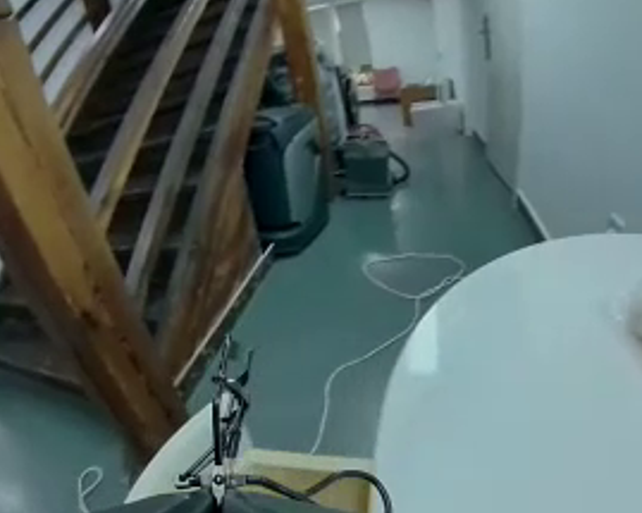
Q: From where this photo was taken, how far away is point (68, 456) in m? No need to be exact. Reply in plain English.
A: As far as I can tell, point (68, 456) is 0.9 m from the camera.
Q: Depth reading at point (461, 118) in m? No need to be exact. Reply in plain English.
A: The camera sees point (461, 118) at a depth of 4.8 m.
Q: Quick check: how far is point (502, 242) from point (461, 118) in m? No need to be exact. Reply in plain English.
A: The real-world distance between point (502, 242) and point (461, 118) is approximately 3.5 m.
